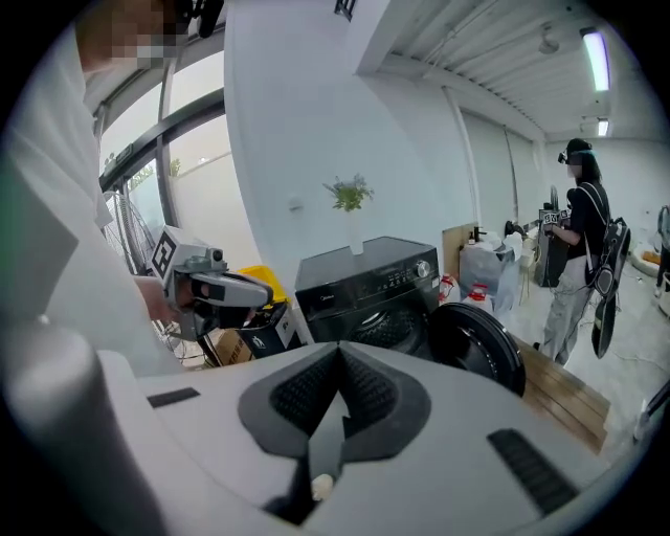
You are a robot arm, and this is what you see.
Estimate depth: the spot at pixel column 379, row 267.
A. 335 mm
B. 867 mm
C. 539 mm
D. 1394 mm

C

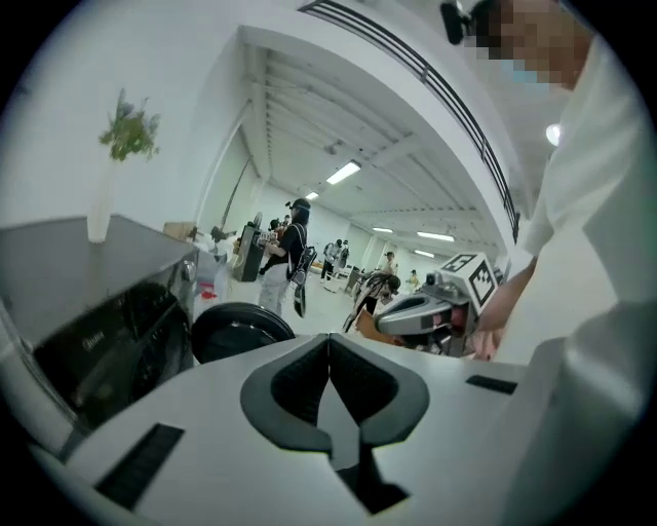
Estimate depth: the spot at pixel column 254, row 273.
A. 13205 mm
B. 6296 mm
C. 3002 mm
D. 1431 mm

C

